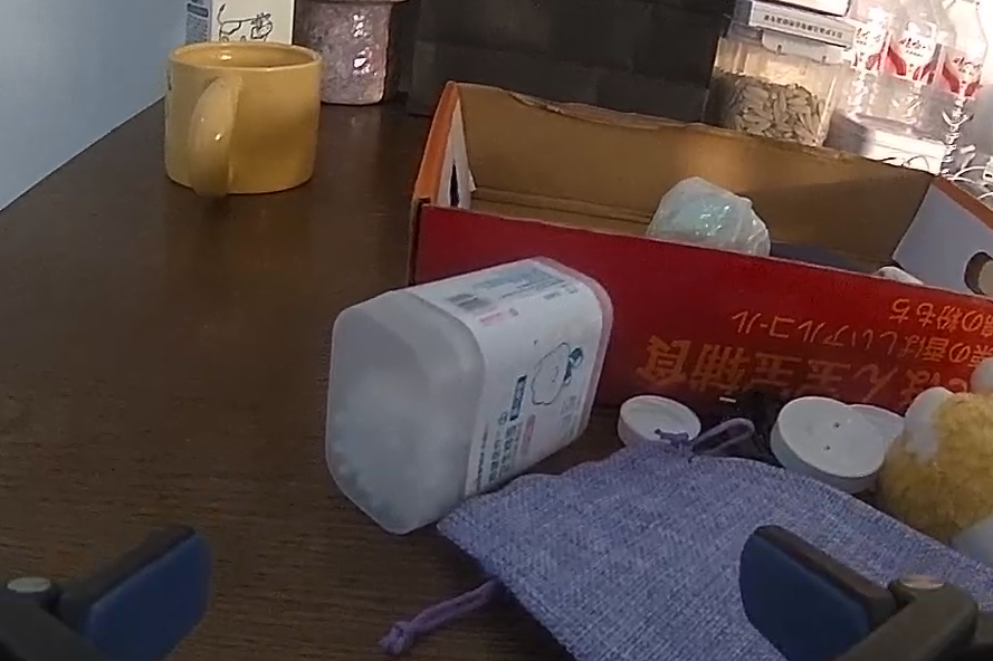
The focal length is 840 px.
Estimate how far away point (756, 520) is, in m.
0.219
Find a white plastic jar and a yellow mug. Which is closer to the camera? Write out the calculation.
White plastic jar: at (466, 389), depth ≈ 21.6 cm
Yellow mug: at (242, 132), depth ≈ 44.4 cm
Comparison: 21.6 < 44.4
Answer: white plastic jar
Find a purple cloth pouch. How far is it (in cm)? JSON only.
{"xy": [661, 567], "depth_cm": 20.4}
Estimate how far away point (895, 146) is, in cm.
67.1
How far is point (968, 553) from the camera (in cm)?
20.8
